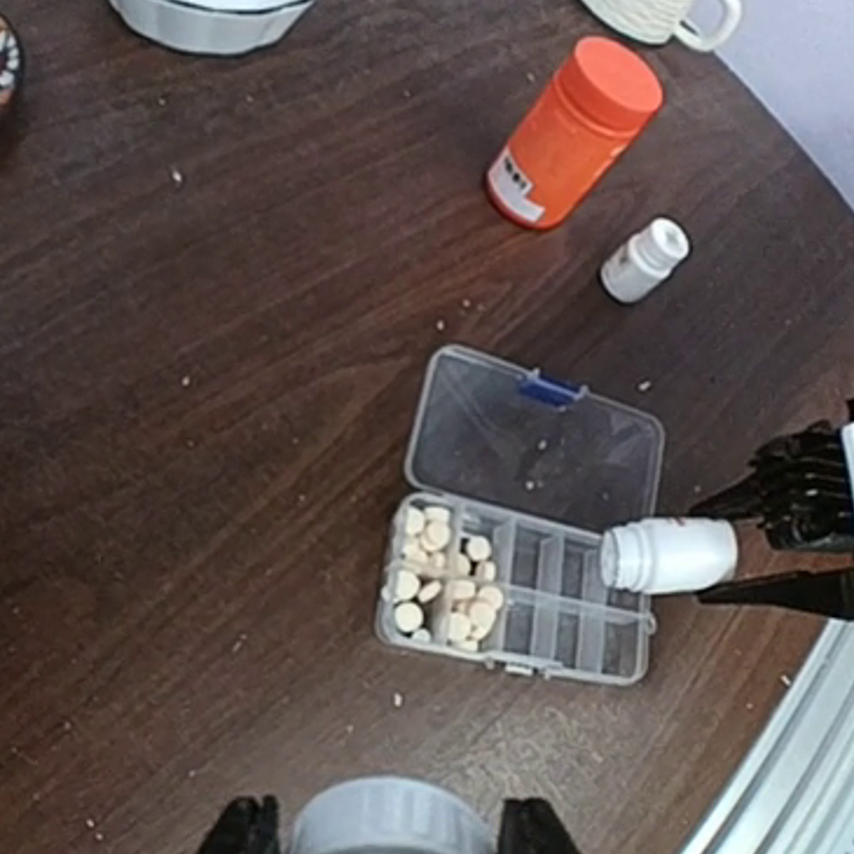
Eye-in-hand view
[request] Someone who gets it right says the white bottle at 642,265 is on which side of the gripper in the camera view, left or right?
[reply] Right
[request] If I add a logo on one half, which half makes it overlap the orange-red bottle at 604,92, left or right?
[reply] Right
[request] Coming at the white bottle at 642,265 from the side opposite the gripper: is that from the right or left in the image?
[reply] Right
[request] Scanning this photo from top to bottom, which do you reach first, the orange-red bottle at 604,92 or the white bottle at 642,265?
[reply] The orange-red bottle
